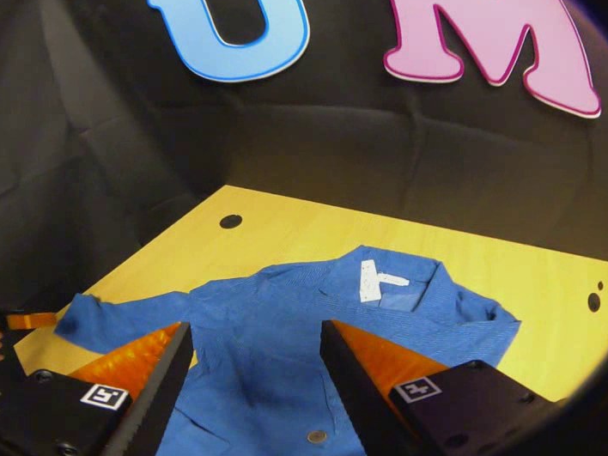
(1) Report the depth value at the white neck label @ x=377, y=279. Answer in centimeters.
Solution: Approximately 44.8 centimeters.
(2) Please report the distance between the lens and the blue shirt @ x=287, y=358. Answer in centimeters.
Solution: I'd estimate 33.9 centimeters.
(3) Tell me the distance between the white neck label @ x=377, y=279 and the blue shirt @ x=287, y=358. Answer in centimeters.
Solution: My estimate is 20.6 centimeters.
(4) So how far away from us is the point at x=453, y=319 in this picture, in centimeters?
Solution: The depth is 35.1 centimeters.
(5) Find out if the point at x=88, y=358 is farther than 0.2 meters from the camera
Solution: Yep.
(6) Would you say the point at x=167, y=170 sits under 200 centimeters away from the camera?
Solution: Yep.
